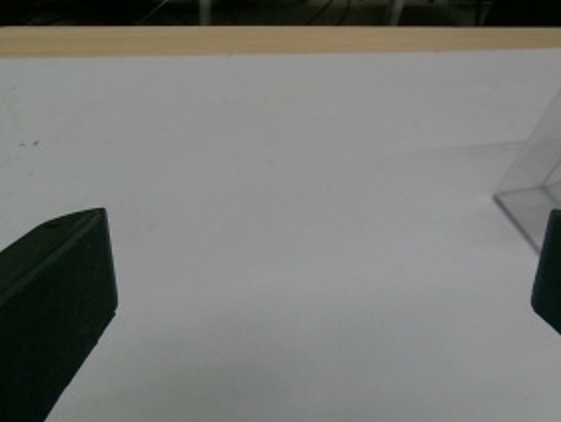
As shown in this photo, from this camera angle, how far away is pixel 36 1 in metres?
1.706

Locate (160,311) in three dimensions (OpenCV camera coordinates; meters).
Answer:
(-0.053, 0.045, 0.194)

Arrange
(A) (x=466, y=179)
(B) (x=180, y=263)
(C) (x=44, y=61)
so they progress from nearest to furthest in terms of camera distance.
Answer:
(B) (x=180, y=263) → (A) (x=466, y=179) → (C) (x=44, y=61)

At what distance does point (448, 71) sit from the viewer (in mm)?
387

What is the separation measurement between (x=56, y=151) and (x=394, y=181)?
0.206 metres

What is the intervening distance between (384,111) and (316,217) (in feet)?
0.429

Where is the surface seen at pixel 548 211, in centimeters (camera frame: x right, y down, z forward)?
(15.0, 0.0, 23.6)

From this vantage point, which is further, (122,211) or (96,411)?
(122,211)

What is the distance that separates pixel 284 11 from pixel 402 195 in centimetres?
196.7

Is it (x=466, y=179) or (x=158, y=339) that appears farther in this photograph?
(x=466, y=179)

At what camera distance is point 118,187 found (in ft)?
0.811

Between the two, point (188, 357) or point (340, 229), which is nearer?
point (188, 357)

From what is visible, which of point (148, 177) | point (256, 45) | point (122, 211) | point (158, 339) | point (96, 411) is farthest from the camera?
point (256, 45)

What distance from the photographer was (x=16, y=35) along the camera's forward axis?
390 mm

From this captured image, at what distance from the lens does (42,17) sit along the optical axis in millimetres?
1722

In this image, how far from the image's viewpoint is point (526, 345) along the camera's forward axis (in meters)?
0.202

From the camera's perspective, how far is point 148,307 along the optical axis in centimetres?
19.5

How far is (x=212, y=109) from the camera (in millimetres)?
309

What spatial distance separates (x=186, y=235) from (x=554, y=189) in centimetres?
19.9

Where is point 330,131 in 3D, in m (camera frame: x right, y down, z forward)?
(0.035, -0.056, 0.305)

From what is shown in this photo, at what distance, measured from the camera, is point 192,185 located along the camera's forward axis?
25.4cm

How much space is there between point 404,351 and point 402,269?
47mm
